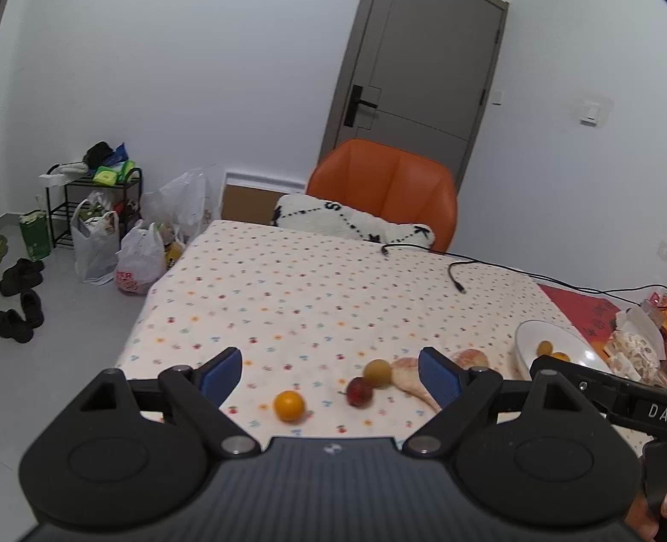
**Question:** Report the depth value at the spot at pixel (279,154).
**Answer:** The depth is 165.3 cm.

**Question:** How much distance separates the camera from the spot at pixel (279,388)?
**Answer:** Its depth is about 26.4 cm.

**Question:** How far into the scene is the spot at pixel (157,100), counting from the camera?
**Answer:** I'd estimate 137.1 cm.

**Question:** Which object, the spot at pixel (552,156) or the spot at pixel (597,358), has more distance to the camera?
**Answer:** The spot at pixel (552,156).

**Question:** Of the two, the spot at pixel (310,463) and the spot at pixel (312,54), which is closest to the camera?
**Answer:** The spot at pixel (310,463), it seems.

